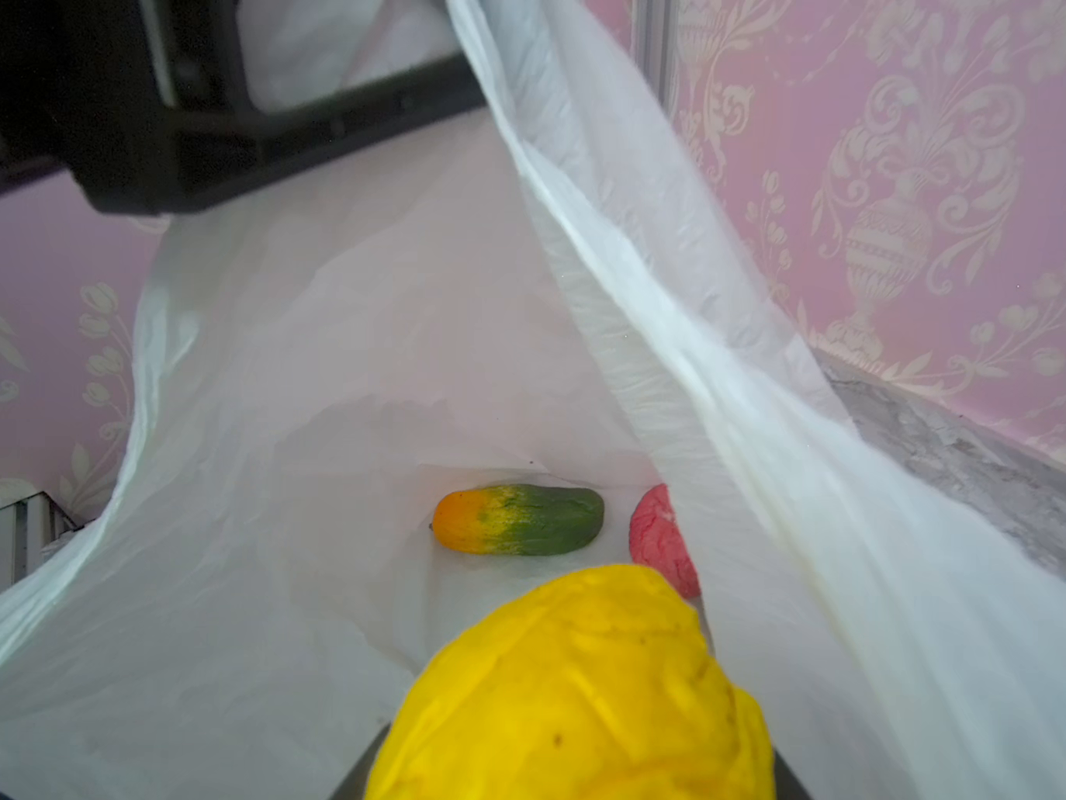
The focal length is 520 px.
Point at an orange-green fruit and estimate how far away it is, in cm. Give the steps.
Location: (507, 518)
Endpoints: (433, 517), (602, 522)
Size in pixels = sqrt((602 - 433)**2 + (522 - 517)**2) = 169 px
True size ~ 12.4 cm
Depth = focal length * true size / size in pixels = 520 * 12.4 / 169 = 38.2 cm
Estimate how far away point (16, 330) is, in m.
0.41
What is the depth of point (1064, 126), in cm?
40.8
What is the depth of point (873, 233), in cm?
54.6
